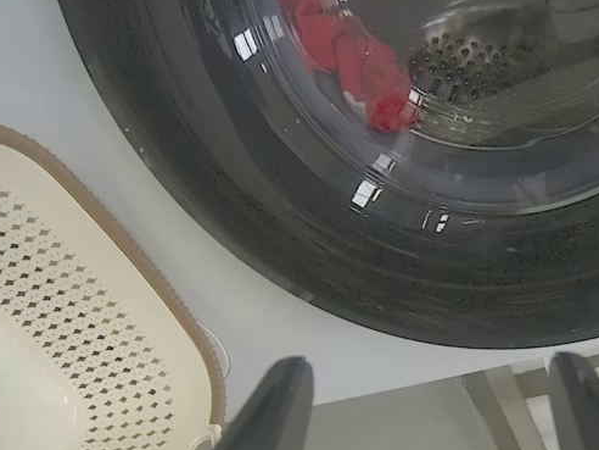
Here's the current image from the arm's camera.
[request] Where along the depth axis is the perforated steel drum at pixel (465,62), counting from the camera (centimetres)? Round it. Tell me briefly.
[reply] Somewhere near 45 cm.
[request] Find the distance between the spot at pixel (242,135) and the camera. In centimetres, please. Round it. Tell me briefly.
[reply] I'd estimate 42 cm.
[request] Would you say the spot at pixel (483,440) or the spot at pixel (44,151) is farther from the camera? Tell me briefly.
[reply] It would be the spot at pixel (483,440).
[request] Identify whichever of the spot at pixel (258,218) and the spot at pixel (71,264) lies farther from the camera. Tell me briefly.
[reply] The spot at pixel (71,264) sits farther back.
[request] What is the distance between the camera and the spot at pixel (140,96) (centimetres)? Round it. Tell me briefly.
[reply] It's 41 cm away.
[request] How far is the spot at pixel (485,62) from where the picture was taken (centimetres)? Round it. Tell me briefly.
[reply] Looks like 44 cm.
[request] Find the real distance, not the image one, between the perforated steel drum at pixel (465,62) and the spot at pixel (242,135). In centimetres, please. Round it. Tell me briefly.
[reply] roughly 17 cm
[request] Kindly provide the distance between the spot at pixel (71,264) and the spot at pixel (485,62). In centimetres, please. Round it. Tell me briefly.
[reply] The distance is about 36 cm.
